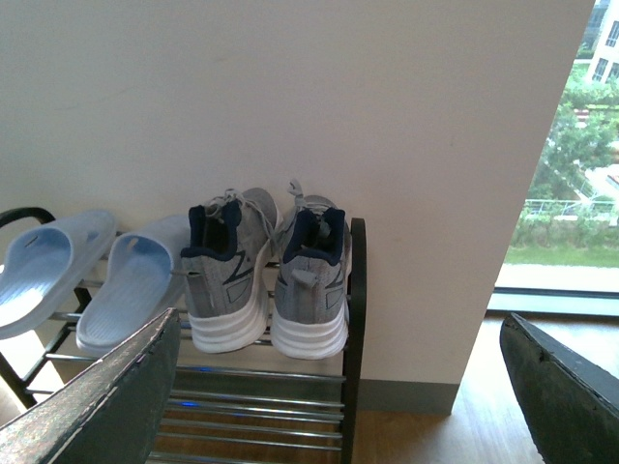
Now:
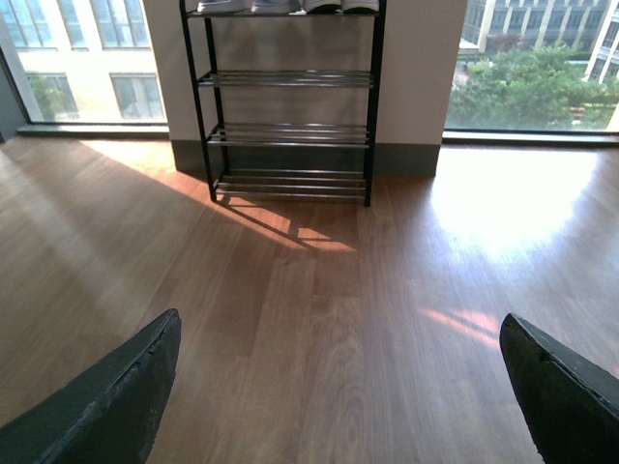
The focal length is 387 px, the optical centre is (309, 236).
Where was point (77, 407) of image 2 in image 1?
on the gripper
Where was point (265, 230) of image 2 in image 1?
hidden
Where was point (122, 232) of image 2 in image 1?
hidden
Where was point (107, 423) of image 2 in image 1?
on the gripper
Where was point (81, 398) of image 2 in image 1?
on the gripper
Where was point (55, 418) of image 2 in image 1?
on the gripper
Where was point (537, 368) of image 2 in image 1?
on the gripper
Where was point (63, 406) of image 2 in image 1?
on the gripper
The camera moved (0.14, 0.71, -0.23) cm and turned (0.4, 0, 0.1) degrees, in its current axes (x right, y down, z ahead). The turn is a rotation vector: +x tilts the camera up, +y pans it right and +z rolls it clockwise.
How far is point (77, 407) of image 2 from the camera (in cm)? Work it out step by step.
In image 1: it moves with the camera, so can't triangulate
Depth by eye ≈ 6.4 cm
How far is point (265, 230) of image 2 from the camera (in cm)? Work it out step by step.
In image 1: hidden, so can't triangulate
Depth by eye ≈ 106.5 cm
